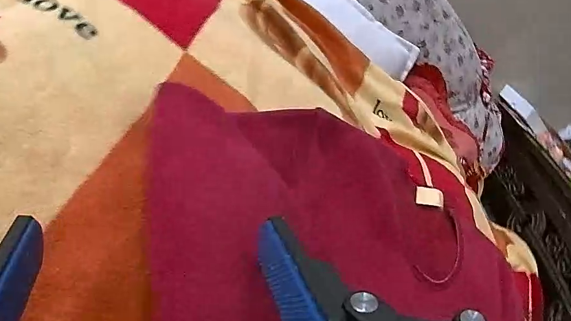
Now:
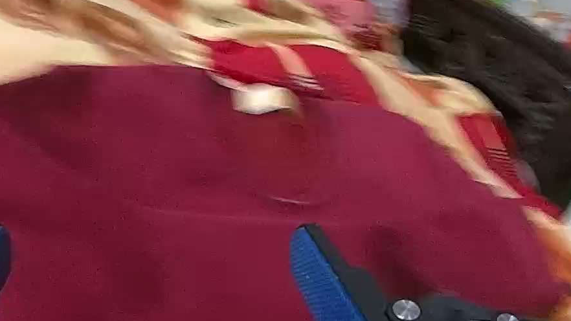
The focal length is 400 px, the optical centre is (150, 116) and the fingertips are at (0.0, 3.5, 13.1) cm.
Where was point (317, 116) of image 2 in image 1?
[458, 224]
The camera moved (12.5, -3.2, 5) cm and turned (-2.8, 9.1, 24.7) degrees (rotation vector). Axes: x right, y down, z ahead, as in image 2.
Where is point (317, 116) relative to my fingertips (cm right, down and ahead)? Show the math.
Match in image 1: (458, 224)
Lens distortion: too large to triangulate
Depth by eye ≈ 28.5 cm
Right of the camera ≈ 12.7 cm
Down from the camera ≈ 0.0 cm
Offset = (right, down, depth) - fingertips = (12.7, 0.0, 28.5) - (0.0, 3.5, 13.1) = (12.7, -3.5, 15.4) cm
Between the fingers? no
